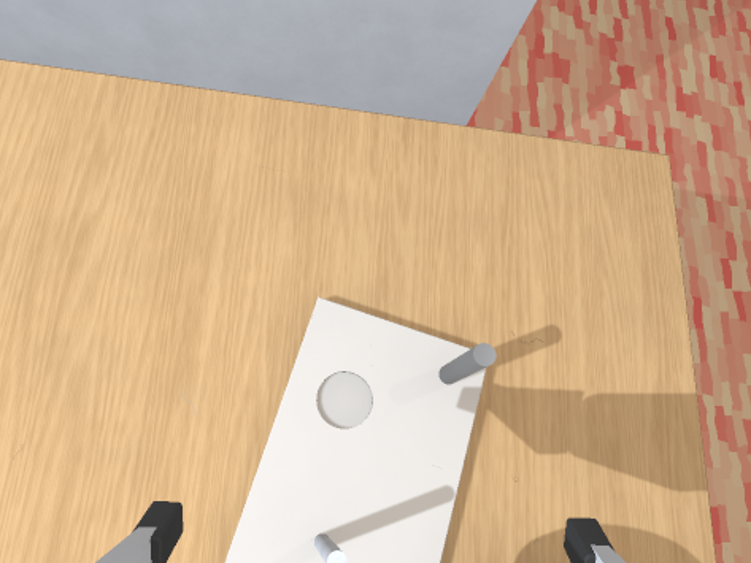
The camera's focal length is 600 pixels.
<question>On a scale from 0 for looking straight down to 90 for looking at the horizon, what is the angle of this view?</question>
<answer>20°.</answer>
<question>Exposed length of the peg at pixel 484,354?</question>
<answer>2.1 in.</answer>
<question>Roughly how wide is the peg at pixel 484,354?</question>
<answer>0.4 in.</answer>
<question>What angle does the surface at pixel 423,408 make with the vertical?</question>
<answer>90°.</answer>
